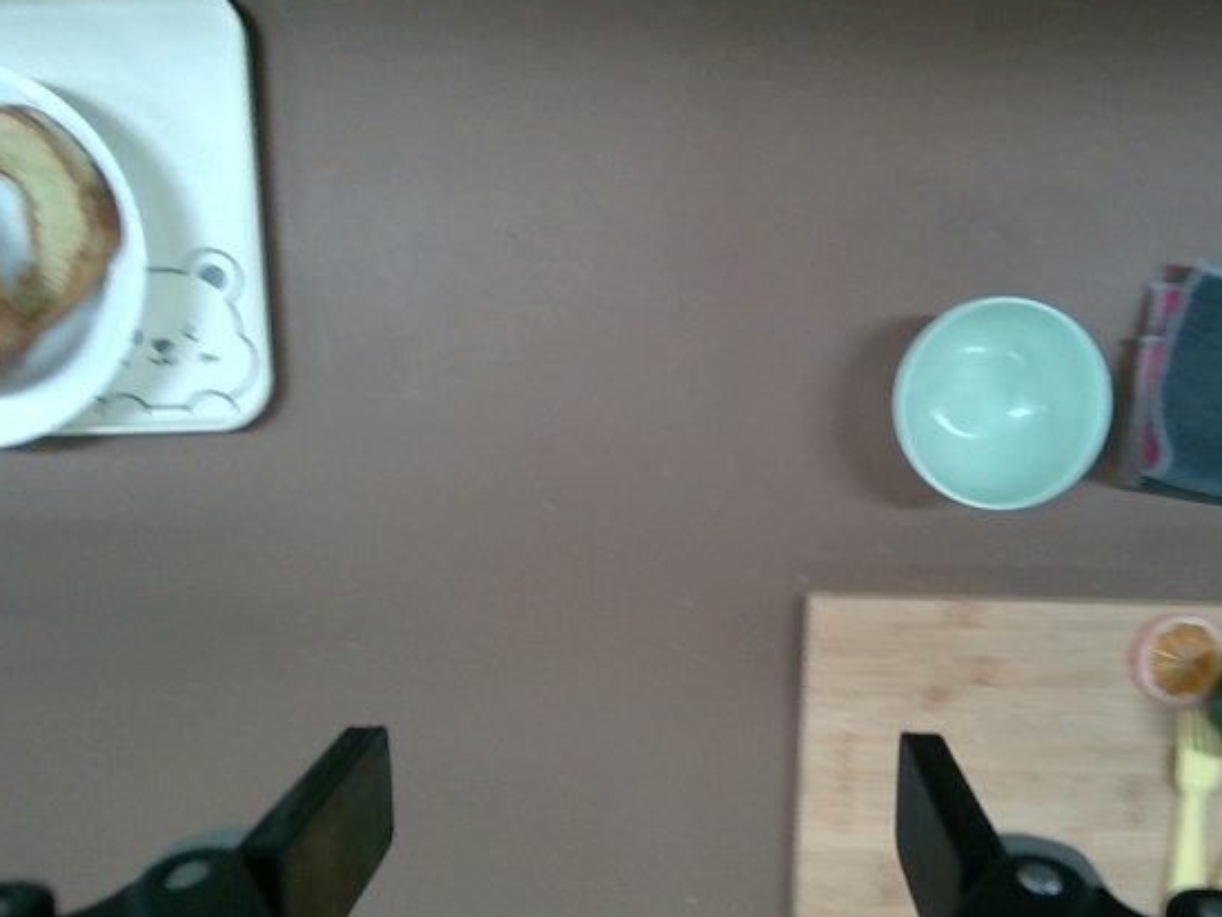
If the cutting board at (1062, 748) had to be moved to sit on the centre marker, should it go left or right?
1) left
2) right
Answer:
1
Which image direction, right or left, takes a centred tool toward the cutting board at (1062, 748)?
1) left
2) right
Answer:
2
